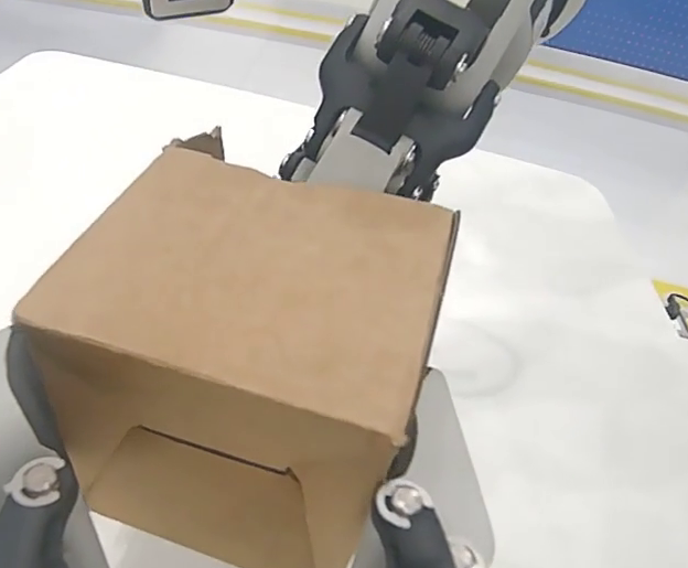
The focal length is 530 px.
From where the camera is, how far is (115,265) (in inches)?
4.21

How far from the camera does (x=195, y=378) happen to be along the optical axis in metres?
0.091

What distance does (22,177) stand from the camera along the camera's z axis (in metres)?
0.364

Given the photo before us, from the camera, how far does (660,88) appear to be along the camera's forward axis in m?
3.152

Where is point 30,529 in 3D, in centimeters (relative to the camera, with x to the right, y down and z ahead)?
(-4.6, 3.6, 6.6)

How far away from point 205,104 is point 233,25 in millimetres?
2587

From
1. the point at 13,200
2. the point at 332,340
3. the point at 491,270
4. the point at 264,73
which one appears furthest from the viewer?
the point at 264,73

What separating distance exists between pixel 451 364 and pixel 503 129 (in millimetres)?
2314

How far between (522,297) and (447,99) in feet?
0.922

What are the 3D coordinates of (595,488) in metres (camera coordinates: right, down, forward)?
(0.133, 0.108, 0.292)

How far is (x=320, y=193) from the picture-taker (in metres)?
0.131

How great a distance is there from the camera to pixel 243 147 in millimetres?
478

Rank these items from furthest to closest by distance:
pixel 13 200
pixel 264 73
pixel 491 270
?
pixel 264 73 → pixel 491 270 → pixel 13 200

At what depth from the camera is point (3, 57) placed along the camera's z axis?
202.0 centimetres

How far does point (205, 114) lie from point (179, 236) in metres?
0.433

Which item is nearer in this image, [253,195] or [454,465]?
[454,465]

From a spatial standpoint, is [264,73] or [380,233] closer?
[380,233]

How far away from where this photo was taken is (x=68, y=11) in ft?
8.464

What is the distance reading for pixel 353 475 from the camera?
0.097 m

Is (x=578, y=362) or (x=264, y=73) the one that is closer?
(x=578, y=362)

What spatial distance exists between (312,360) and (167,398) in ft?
0.094

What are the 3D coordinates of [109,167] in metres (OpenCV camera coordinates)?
(-0.181, -0.093, 0.403)

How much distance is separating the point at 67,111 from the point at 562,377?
44.5 cm
